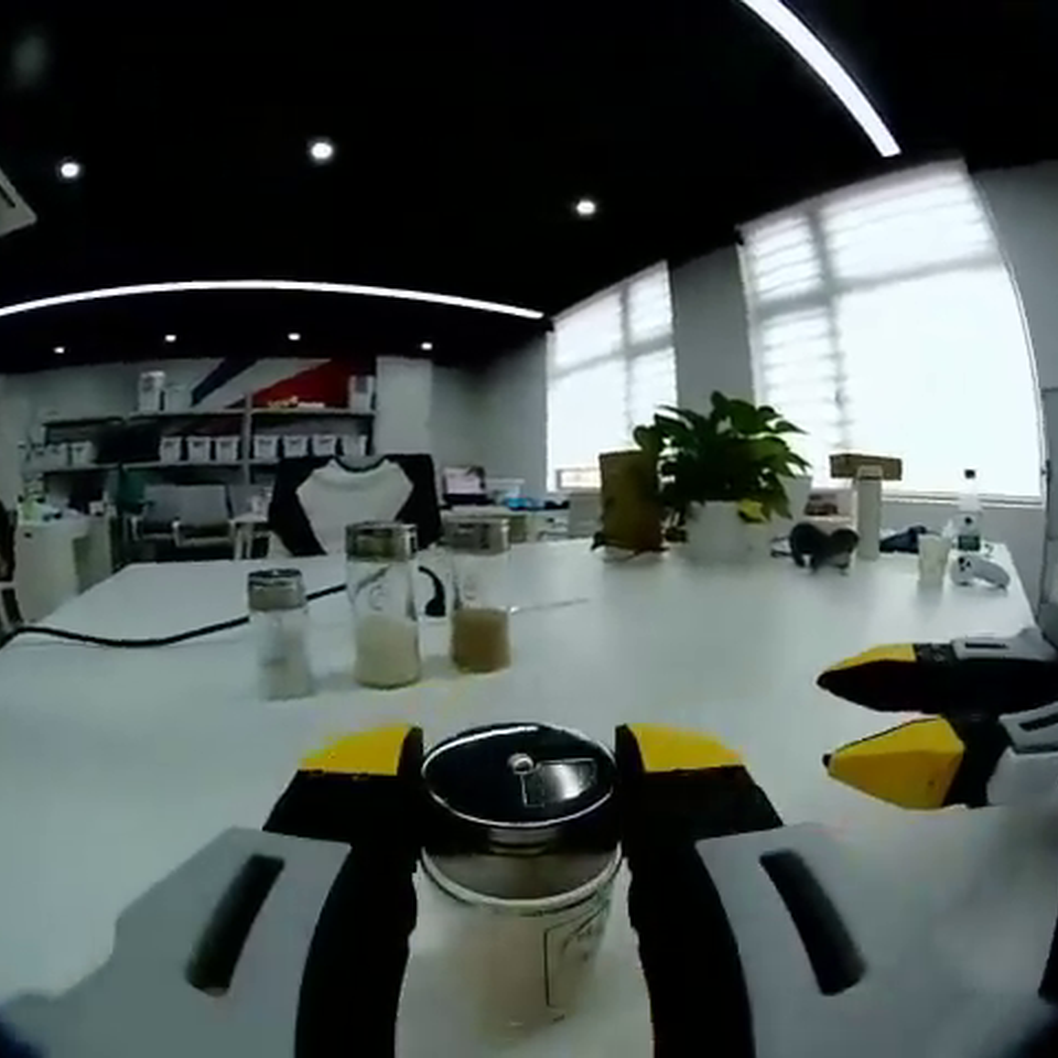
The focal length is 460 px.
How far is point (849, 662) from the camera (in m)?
0.163
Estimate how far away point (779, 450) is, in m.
0.843
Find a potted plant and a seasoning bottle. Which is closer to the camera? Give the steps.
Potted plant: pixel (732, 468), depth ≈ 89.0 cm
Seasoning bottle: pixel (380, 545), depth ≈ 31.7 cm
Comparison: 31.7 < 89.0
Answer: seasoning bottle
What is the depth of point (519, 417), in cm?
501.7
